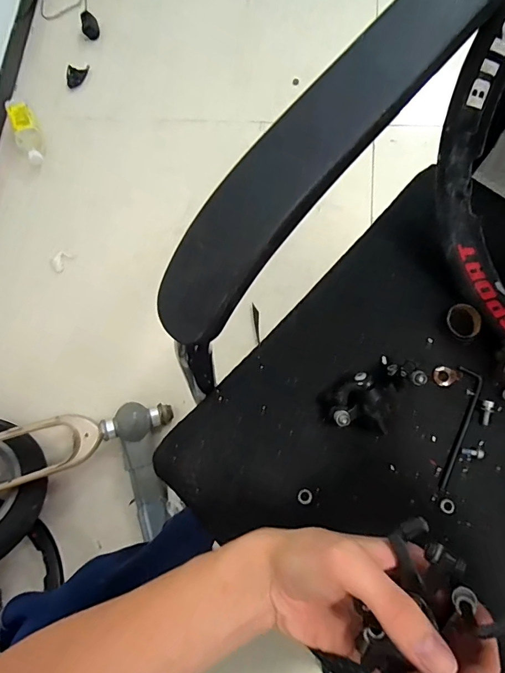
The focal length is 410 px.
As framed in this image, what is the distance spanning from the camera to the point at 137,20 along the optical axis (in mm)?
1120

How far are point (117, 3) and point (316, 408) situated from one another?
134.1 cm

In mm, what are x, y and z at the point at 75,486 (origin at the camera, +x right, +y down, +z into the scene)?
(-355, 299, 827)

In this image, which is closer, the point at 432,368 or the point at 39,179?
the point at 432,368

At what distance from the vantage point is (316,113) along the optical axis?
214 millimetres

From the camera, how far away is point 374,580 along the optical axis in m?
0.20

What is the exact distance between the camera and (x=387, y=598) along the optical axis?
0.20 m

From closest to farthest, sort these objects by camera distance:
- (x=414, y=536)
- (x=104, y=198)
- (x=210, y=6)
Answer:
1. (x=414, y=536)
2. (x=104, y=198)
3. (x=210, y=6)

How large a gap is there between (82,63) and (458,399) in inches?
47.90

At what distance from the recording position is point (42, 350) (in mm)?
913

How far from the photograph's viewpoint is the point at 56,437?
85.3cm

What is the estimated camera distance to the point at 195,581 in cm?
26.2

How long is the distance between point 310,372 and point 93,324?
687 millimetres

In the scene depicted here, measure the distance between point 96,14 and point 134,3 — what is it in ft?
0.37

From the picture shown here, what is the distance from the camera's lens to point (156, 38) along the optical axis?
3.574 ft

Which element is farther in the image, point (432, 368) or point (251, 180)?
point (432, 368)

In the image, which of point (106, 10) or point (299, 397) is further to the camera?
point (106, 10)

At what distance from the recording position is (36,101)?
1027 millimetres

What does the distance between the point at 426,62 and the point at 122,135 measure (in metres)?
0.99

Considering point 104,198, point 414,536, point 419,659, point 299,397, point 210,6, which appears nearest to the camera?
point 419,659

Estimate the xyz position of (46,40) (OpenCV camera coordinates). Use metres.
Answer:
(-0.541, -0.778, 1.086)

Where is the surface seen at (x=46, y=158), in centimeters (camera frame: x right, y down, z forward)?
(-51.6, -44.6, 103.4)

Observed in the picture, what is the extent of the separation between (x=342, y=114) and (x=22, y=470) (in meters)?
0.80
